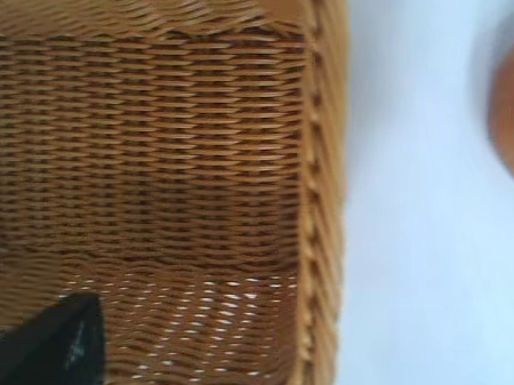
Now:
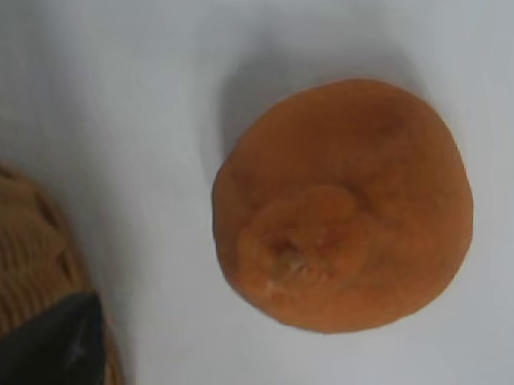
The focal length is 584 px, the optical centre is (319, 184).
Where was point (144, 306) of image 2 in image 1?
[378, 164]
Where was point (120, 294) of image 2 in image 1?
[360, 149]
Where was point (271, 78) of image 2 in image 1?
out of view
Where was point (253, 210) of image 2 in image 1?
out of view
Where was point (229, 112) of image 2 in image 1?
[511, 13]
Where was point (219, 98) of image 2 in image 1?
out of view
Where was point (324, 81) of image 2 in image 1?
out of view
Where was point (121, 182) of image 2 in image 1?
[394, 54]
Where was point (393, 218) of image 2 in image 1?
out of view
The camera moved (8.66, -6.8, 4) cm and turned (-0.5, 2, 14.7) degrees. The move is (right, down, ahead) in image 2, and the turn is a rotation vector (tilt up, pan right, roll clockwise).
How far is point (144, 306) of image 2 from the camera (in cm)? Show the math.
In image 1: (378, 164)
Lens distortion: small
Corrected for the turn = (378, 164) rotated by (0.5, -2, -14.7) degrees = (350, 147)
Shift in x = 350 − 144 = 206 px
Pixels from centre = 350 − 319 = 31 px
Depth = (focal length × move right − pixels from centre × move ahead) ÷ shift = (584 × 8.66 − 31 × 4) ÷ 206 = (5057.44 − 124) ÷ 206 = 4933.44 ÷ 206 = 23.9 cm
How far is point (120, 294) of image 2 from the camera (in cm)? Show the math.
In image 1: (360, 149)
Lens distortion: small
Corrected for the turn = (360, 149) rotated by (0.5, -2, -14.7) degrees = (329, 137)
Shift in x = 329 − 120 = 209 px
Pixels from centre = 329 − 319 = 10 px
Depth = (focal length × move right − pixels from centre × move ahead) ÷ shift = (584 × 8.66 − 10 × 4) ÷ 209 = (5057.44 − 40) ÷ 209 = 5017.44 ÷ 209 = 24.0 cm
